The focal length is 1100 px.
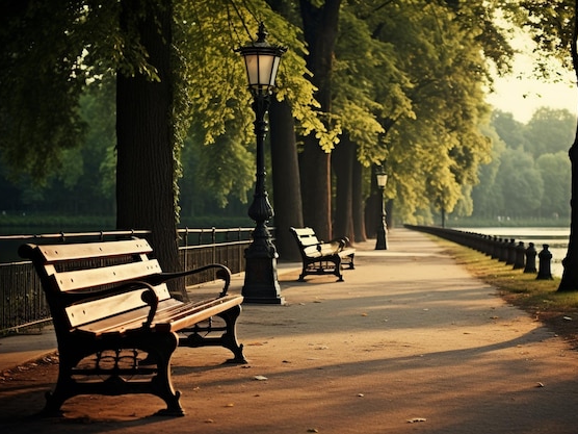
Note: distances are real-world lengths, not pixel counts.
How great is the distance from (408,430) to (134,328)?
218 centimetres

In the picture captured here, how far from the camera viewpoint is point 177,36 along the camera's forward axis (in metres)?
18.7

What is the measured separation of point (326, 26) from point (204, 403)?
26.1 metres

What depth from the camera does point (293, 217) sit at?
31.9 meters

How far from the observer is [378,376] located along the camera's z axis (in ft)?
33.0

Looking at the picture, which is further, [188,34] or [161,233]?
[188,34]

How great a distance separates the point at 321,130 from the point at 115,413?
19.9m

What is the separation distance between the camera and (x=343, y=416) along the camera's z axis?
8.04 m

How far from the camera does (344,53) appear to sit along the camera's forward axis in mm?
37980

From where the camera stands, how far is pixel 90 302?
8.96 m

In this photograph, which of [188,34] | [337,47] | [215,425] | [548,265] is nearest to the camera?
[215,425]

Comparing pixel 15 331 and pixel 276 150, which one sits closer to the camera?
pixel 15 331

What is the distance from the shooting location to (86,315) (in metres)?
8.63

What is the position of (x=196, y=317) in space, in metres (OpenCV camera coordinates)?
(-0.78, 0.85, 9.27)

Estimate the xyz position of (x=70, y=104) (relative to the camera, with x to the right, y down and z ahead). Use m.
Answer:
(-3.57, -1.83, 17.89)

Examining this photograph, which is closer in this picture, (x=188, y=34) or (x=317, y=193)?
(x=188, y=34)

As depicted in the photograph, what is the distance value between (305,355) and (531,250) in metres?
17.9

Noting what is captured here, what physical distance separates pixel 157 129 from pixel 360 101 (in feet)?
68.3

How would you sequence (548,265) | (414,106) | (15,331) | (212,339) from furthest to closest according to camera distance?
(414,106) → (548,265) → (15,331) → (212,339)

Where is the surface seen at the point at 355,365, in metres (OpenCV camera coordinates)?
(0.65, 1.46, 10.75)

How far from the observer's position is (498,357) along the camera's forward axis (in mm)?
11528

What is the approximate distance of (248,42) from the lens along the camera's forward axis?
19668 millimetres

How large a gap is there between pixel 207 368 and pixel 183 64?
7.23 m
